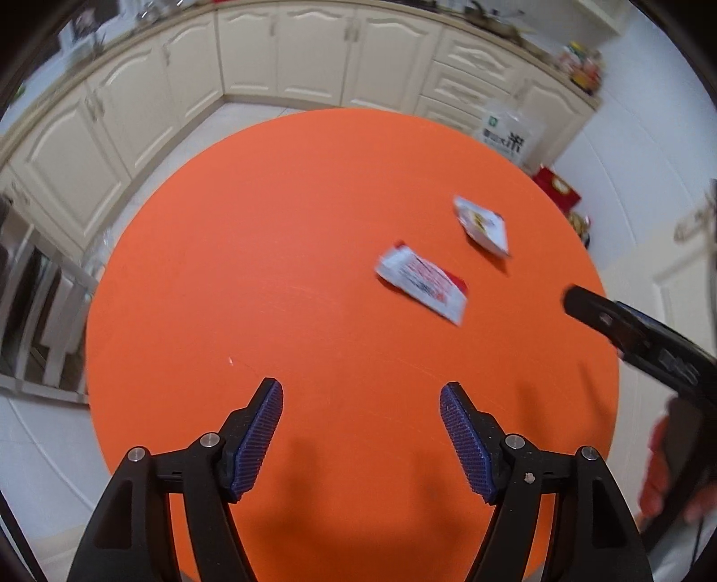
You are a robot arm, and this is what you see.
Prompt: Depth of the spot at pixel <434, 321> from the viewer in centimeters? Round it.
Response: ~21 centimetres.

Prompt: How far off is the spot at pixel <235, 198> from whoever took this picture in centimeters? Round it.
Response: ~23 centimetres.

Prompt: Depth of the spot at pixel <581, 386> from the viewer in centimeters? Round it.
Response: ~22 centimetres.

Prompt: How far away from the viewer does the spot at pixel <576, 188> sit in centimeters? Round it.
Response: ~94 centimetres.

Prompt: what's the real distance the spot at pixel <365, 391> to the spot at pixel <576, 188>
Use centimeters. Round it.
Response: ~140 centimetres.

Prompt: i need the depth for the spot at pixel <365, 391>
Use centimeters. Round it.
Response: ~19 centimetres.

